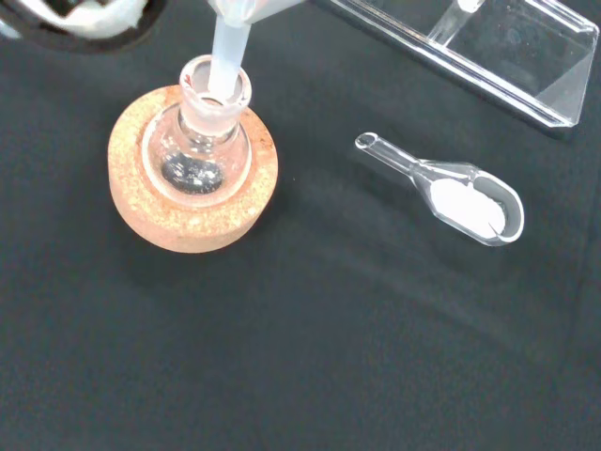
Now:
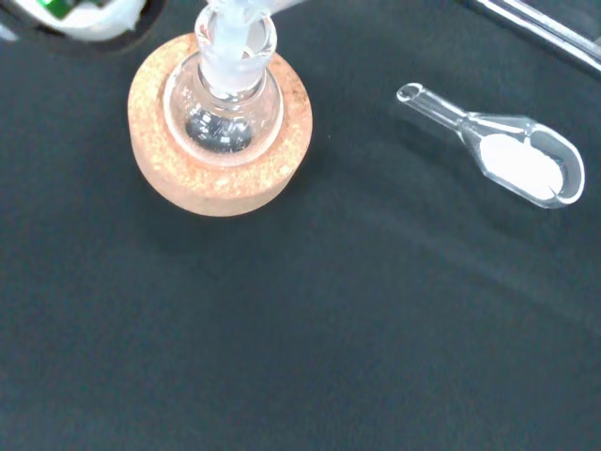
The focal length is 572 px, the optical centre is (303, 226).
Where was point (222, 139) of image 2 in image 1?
[195, 182]
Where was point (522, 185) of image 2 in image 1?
[468, 225]
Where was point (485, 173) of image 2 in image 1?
[435, 214]
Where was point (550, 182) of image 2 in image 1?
[493, 223]
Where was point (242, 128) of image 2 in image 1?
[214, 171]
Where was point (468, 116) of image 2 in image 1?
[418, 162]
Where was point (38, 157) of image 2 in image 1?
[21, 197]
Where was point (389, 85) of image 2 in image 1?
[348, 133]
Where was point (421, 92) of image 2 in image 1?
[376, 141]
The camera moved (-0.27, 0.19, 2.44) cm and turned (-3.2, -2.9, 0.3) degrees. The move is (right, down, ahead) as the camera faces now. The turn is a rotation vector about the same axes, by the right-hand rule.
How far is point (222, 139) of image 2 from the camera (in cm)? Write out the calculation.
Same point in image 1: (195, 182)
Lens distortion: small
Corrected for the turn = (195, 182) rotated by (3.2, 2.9, -0.3) degrees = (224, 151)
Parallax in y = 151 - 139 = 12 px
Pixels from centre = 151 - 226 = -75 px
Depth = (focal length * move down - pixels from centre * move ahead) / parallax = (572 * 0.19 - (-75) * 2.44) / 12 = (108.68 - (-183)) / 12 = 291.68 / 12 = 24.3 cm
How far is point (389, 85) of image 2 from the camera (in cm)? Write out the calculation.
Same point in image 1: (348, 133)
Lens distortion: small
Corrected for the turn = (348, 133) rotated by (3.2, 2.9, -0.3) degrees = (377, 99)
Parallax in y = 99 - 85 = 14 px
Pixels from centre = 99 - 226 = -127 px
Depth = (focal length * move down - pixels from centre * move ahead) / parallax = (572 * 0.19 - (-127) * 2.44) / 14 = (108.68 - (-309.88)) / 14 = 418.56 / 14 = 29.9 cm
